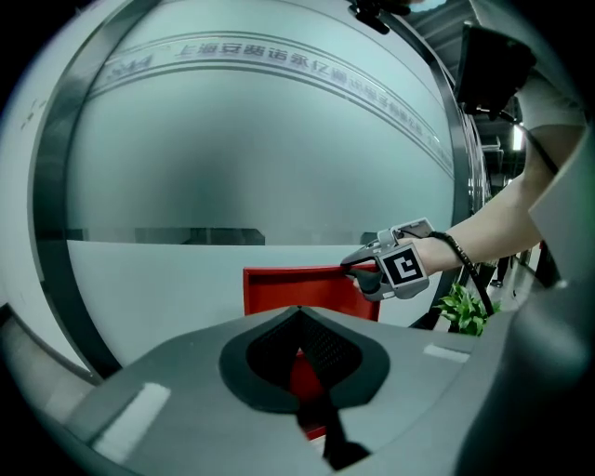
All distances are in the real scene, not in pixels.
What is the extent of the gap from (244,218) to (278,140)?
0.20 metres

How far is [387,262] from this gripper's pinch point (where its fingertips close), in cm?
15.3

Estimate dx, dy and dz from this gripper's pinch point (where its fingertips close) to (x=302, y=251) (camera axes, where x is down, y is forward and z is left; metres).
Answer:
(-0.016, 0.253, -0.003)

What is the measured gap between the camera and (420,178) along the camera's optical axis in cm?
49.3

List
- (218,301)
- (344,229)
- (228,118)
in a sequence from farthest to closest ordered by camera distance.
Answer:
(344,229), (218,301), (228,118)

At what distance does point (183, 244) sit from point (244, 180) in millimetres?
201

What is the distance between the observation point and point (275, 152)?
29.3 cm

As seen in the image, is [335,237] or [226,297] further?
[335,237]

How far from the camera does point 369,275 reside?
237mm

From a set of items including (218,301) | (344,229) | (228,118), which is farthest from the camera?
(344,229)

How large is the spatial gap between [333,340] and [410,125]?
2.684 ft

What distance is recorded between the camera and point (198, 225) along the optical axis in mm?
270

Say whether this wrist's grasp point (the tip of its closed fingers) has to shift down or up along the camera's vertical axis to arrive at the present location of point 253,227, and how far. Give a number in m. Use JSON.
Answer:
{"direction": "up", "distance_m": 0.076}

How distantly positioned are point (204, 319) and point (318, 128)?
59.2 centimetres

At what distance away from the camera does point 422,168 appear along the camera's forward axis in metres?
0.49

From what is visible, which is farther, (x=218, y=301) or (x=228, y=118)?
(x=218, y=301)

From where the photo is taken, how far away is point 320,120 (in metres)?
0.31

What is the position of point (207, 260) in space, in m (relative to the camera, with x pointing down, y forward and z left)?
(0.054, 0.287, 0.208)

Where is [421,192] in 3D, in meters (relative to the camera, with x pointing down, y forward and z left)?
(-0.207, 0.510, -0.572)

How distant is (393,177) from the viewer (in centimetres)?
42.8

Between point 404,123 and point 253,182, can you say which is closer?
point 253,182

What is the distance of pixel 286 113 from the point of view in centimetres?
27.7

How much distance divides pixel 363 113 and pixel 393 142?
0.545 feet

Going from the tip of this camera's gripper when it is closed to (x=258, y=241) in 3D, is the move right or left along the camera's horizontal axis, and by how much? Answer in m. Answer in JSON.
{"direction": "left", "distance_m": 0.101}

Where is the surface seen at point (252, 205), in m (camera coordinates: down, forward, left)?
(-0.071, 0.301, 0.103)

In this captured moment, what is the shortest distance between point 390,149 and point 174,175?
654mm

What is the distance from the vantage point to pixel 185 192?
0.808ft
